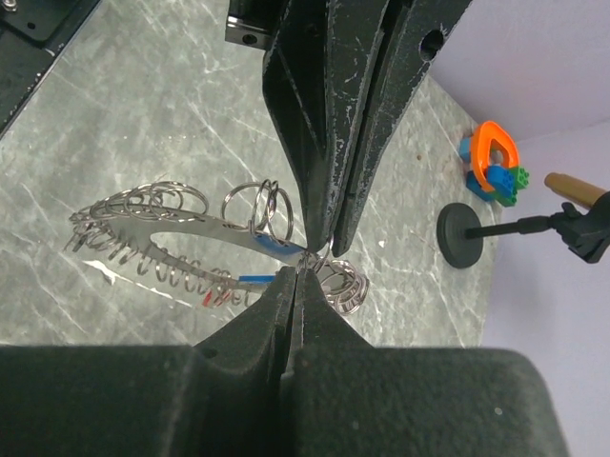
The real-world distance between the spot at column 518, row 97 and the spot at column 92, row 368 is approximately 0.859 meters.
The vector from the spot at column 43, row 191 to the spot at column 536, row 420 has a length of 0.417 meters.
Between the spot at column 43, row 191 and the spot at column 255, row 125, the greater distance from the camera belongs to the spot at column 255, row 125.
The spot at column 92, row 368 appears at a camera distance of 0.033 meters.
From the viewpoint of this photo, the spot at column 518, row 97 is 0.745 meters away.
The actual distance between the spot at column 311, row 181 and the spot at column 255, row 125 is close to 0.361 meters.
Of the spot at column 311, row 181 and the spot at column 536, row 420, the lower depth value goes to the spot at column 536, row 420.
